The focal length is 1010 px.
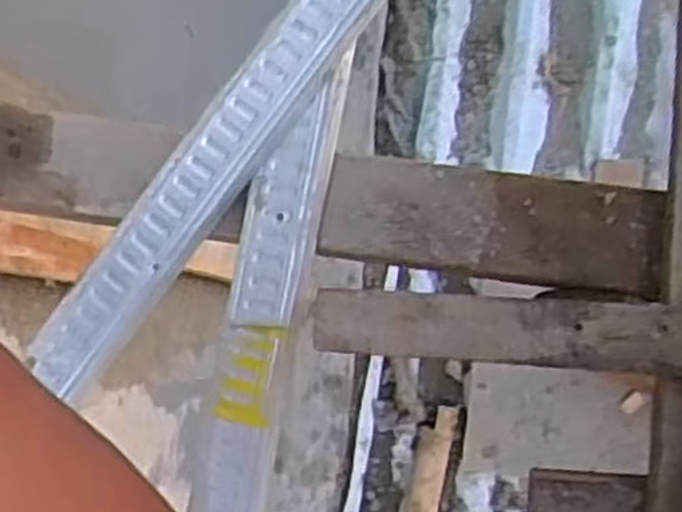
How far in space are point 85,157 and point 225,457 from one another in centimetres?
18.4

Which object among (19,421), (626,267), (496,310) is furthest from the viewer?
(626,267)

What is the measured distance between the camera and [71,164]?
1.820 ft

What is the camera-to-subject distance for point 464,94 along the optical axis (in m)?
2.184

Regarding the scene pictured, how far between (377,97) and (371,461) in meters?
0.813

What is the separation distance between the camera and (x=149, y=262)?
506 mm

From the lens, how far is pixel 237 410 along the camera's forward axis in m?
0.504

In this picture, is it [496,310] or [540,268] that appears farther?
[540,268]

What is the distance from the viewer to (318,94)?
515 millimetres

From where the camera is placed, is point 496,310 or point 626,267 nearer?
point 496,310

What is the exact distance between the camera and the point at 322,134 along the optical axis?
0.518m

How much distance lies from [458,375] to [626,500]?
1794 millimetres

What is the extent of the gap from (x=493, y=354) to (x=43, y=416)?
23.8 cm

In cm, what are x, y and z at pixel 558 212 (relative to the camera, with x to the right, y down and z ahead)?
(11.0, -2.2, 52.4)

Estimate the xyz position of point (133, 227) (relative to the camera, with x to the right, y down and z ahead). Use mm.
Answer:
(-106, -14, 510)

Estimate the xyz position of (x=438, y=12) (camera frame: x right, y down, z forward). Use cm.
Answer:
(20.0, -50.2, 214.7)

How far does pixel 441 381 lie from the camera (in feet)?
7.562

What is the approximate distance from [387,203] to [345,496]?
6.127 feet

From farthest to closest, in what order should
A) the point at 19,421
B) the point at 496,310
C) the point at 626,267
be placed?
the point at 626,267
the point at 496,310
the point at 19,421

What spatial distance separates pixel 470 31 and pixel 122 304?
1.764 meters

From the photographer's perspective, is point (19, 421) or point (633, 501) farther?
point (633, 501)

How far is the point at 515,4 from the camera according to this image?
2.139 metres

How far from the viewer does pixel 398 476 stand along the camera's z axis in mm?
2272
